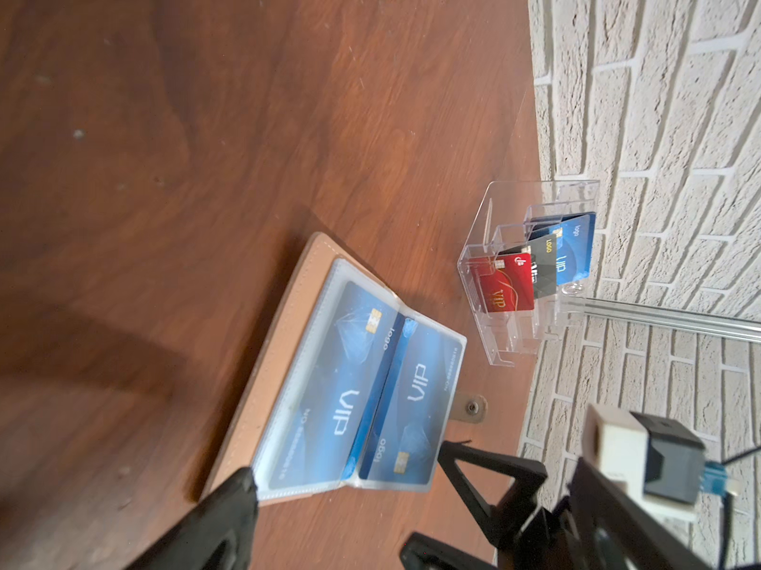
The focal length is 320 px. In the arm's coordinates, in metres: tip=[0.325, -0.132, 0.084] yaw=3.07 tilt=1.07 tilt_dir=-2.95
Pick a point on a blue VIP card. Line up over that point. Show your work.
Blue VIP card: at (348, 371)
Going straight down, the gripper lands at: (275, 412)
Offset right in the picture ≈ 0.037 m
Offset up in the picture ≈ 0.002 m
Picture right, in the arm's axes = (cos(yaw), sin(yaw)) = (cos(3.07), sin(3.07)) = (-0.997, 0.072)
Picture up, in the arm's axes = (-sin(yaw), cos(yaw)) = (-0.072, -0.997)
Move = offset right × picture right + offset up × picture up = 0.037 × (-0.997, 0.072) + 0.002 × (-0.072, -0.997) = (-0.037, 0.001) m
New position = tip + move = (0.325, -0.132) + (-0.037, 0.001) = (0.288, -0.131) m
Distance to move = √((-0.037)² + 0.001²) = 0.037 m
Lined up before the move (within 0.02 m)? 0.037 ≥ 0.02, so no
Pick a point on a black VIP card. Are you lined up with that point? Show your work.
Black VIP card: at (542, 248)
Going straight down, the gripper lands at: (275, 412)
Offset right in the picture ≈ 0.246 m
Offset up in the picture ≈ 0.040 m
Picture right, in the arm's axes = (cos(yaw), sin(yaw)) = (cos(3.07), sin(3.07)) = (-0.997, 0.072)
Picture up, in the arm's axes = (-sin(yaw), cos(yaw)) = (-0.072, -0.997)
Move = offset right × picture right + offset up × picture up = 0.246 × (-0.997, 0.072) + 0.040 × (-0.072, -0.997) = (-0.248, -0.022) m
New position = tip + move = (0.325, -0.132) + (-0.248, -0.022) = (0.077, -0.154) m
Distance to move = √((-0.248)² + (-0.022)²) = 0.249 m
Lined up (within 0.02 m)? 0.249 ≥ 0.02, so no
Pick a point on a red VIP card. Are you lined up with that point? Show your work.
Red VIP card: at (507, 288)
Going straight down, the gripper lands at: (275, 412)
Offset right in the picture ≈ 0.245 m
Offset up in the picture ≈ 0.001 m
Picture right, in the arm's axes = (cos(yaw), sin(yaw)) = (cos(3.07), sin(3.07)) = (-0.997, 0.072)
Picture up, in the arm's axes = (-sin(yaw), cos(yaw)) = (-0.072, -0.997)
Move = offset right × picture right + offset up × picture up = 0.245 × (-0.997, 0.072) + 0.001 × (-0.072, -0.997) = (-0.244, 0.017) m
New position = tip + move = (0.325, -0.132) + (-0.244, 0.017) = (0.081, -0.115) m
Distance to move = √((-0.244)² + 0.017²) = 0.245 m
Lined up (within 0.02 m)? 0.245 ≥ 0.02, so no
